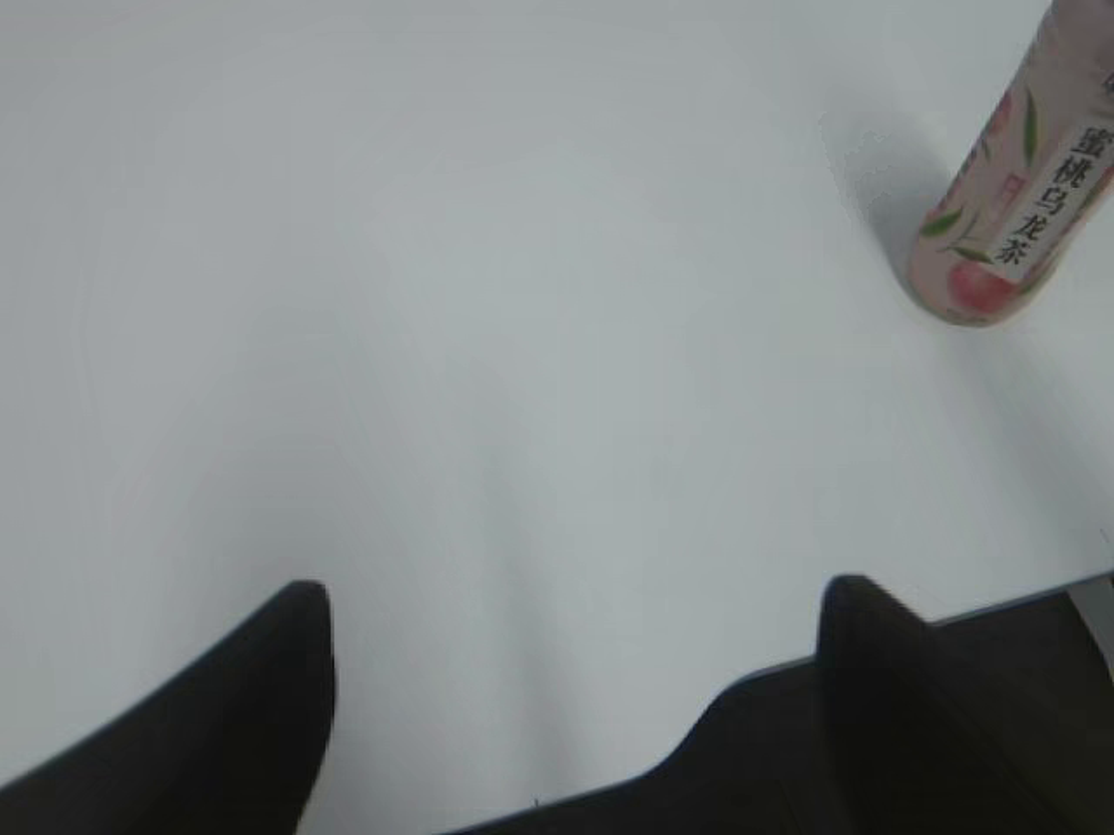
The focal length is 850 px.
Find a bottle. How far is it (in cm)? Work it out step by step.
Pixel: (1034, 174)
Edge pixels: (982, 132), (1099, 201)
Size in the image = √((1099 − 982)² + (201 − 132)²) = 136 px
Real size ≈ 5.3 cm
Distance from the camera = focal length × real size ÷ size in the image = 850 × 5.3 ÷ 136 = 33.1 cm
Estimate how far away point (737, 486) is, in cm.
37.8
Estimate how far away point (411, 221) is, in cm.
45.6
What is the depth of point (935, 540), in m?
0.367
